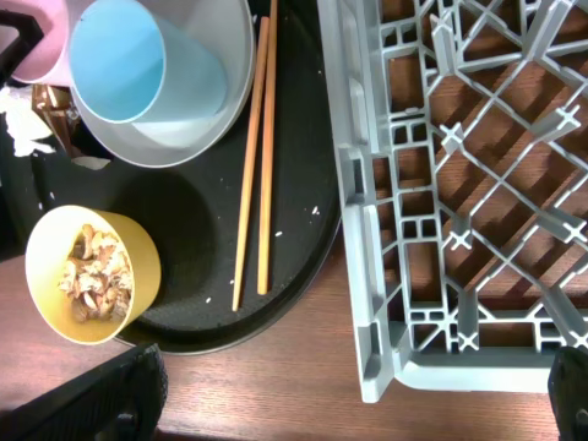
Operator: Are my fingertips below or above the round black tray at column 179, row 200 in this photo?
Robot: below
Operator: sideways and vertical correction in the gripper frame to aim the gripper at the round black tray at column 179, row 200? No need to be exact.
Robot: left by 16 cm, down by 6 cm
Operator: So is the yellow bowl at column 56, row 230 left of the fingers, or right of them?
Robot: left
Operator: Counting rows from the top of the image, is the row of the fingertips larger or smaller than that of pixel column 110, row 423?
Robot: smaller
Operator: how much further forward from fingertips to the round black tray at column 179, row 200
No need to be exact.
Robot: 26 cm
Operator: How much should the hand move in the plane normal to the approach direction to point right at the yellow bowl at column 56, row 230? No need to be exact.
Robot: left by 27 cm, down by 9 cm
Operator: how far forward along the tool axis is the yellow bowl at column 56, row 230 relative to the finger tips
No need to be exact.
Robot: 25 cm
